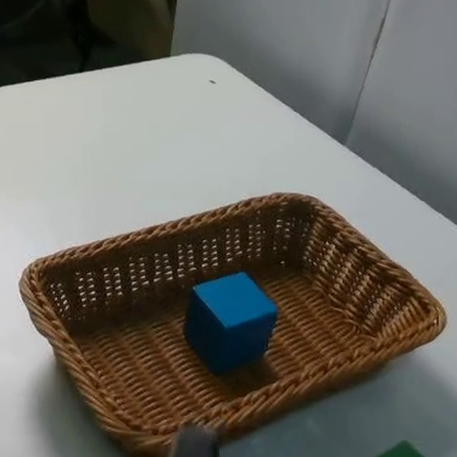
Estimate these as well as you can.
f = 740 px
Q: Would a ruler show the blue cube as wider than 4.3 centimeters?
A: Yes
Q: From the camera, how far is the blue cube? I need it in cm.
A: 54.7 centimeters
